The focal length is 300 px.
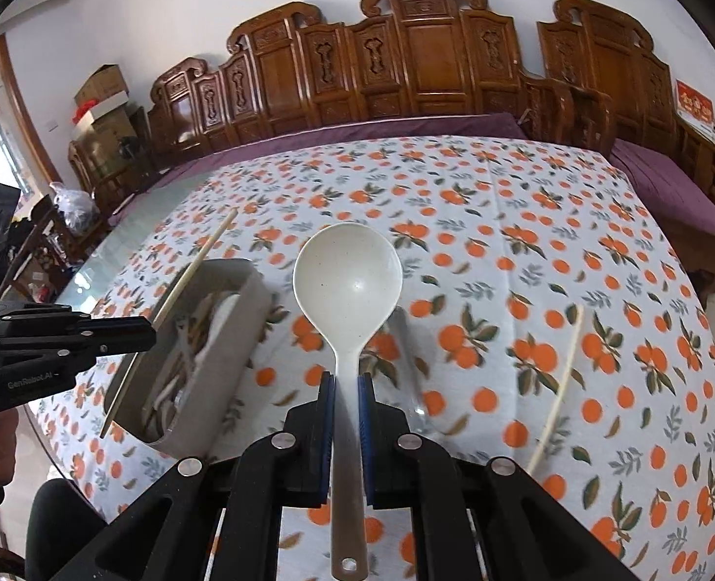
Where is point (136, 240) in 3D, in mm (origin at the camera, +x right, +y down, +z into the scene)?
(-544, -133, 594)

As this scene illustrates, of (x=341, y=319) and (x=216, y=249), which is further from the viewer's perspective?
(x=216, y=249)

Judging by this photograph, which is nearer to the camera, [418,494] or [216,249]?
[418,494]

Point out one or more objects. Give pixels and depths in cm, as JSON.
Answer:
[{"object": "ladle", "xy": [347, 277], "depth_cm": 15.5}]

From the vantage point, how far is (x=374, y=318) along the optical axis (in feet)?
0.477

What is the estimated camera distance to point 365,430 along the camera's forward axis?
85 millimetres

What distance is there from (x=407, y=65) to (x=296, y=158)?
0.781 meters

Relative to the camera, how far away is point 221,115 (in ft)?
4.359

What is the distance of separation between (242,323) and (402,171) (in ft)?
1.212

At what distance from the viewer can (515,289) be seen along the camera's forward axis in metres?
0.273

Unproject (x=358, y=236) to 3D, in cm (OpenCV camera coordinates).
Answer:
(0.1, -2.9, 15.9)

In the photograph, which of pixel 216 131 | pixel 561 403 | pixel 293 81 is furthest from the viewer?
pixel 216 131

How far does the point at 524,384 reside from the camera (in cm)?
20.6

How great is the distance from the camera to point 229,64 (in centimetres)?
113.4

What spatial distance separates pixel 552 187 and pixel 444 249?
0.809 ft

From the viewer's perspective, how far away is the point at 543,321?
24.0 cm

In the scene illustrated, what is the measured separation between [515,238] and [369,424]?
31.5 centimetres

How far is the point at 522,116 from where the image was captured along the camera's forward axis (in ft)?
2.749
